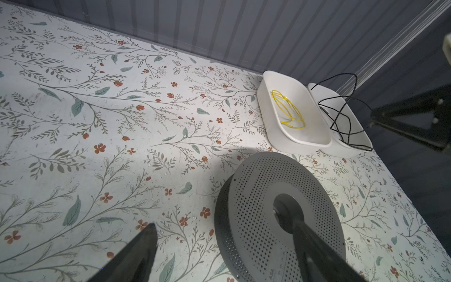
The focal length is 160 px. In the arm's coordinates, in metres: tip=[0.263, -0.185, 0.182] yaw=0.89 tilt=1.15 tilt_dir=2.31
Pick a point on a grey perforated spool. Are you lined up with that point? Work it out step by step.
Grey perforated spool: pixel (256, 245)
Spot straight below the gripper: (183, 256)
Error right in the image ≈ 0.080 m
Error up in the image ≈ 0.008 m
Image right, in the arm's axes = (cos(yaw), sin(yaw)) = (cos(0.89), sin(0.89)) = (0.629, 0.777)
Image up, in the arm's axes = (-sin(yaw), cos(yaw)) = (-0.777, 0.629)
Move = error right × image right + error up × image up = 0.080 × (0.629, 0.777) + 0.008 × (-0.777, 0.629) = (0.044, 0.067) m
New position = tip + move = (0.263, -0.185) + (0.044, 0.067) = (0.307, -0.118) m
Distance to move = √(0.044² + 0.067²) = 0.080 m
Lined up (within 0.02 m)? 0.080 ≥ 0.02, so no
